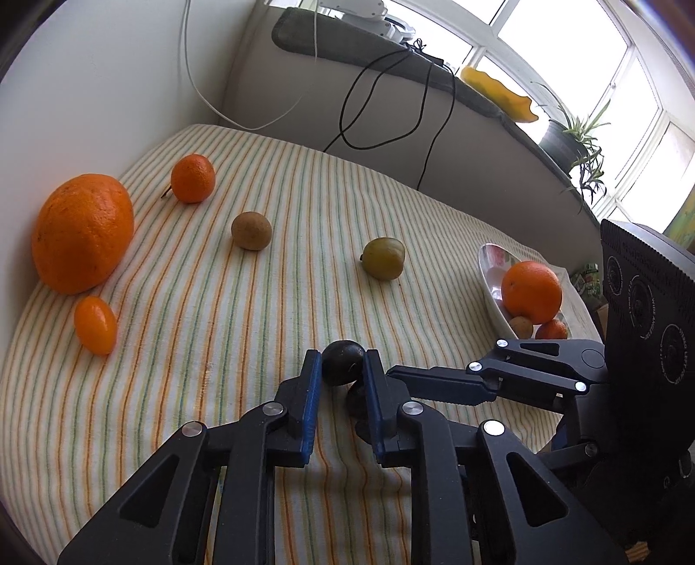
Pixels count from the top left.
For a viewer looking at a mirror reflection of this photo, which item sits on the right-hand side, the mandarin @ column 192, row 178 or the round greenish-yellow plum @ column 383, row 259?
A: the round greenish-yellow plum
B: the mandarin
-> B
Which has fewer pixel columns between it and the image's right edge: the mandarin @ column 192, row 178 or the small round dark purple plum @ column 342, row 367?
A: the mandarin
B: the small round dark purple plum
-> B
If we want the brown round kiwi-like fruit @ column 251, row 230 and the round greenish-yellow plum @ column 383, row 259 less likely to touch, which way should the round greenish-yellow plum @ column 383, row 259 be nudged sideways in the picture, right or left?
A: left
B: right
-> B
